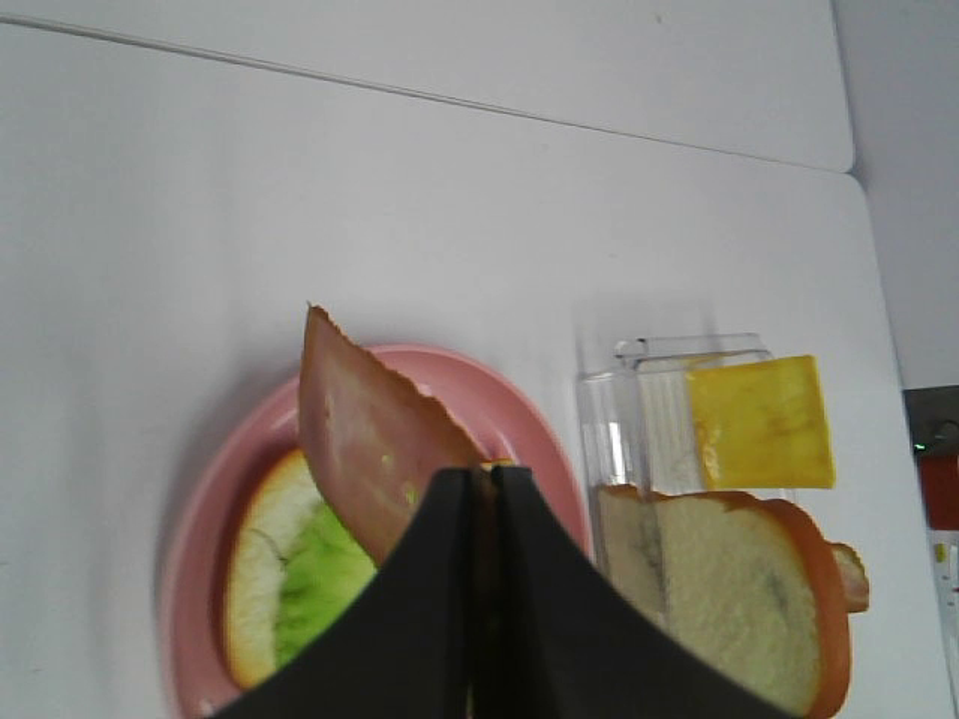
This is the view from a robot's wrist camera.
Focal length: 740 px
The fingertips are 219 millimeters off the table.
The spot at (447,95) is 0 millimeters above the table.
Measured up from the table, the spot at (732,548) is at 97 millimeters.
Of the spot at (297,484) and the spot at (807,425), the spot at (297,484) is lower.
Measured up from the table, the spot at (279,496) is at 26 millimeters.
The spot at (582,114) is 0 millimeters above the table.
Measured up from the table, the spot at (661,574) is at 51 millimeters.
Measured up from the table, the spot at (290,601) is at 31 millimeters.
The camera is 320 millimeters above the table.
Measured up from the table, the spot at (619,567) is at 19 millimeters.
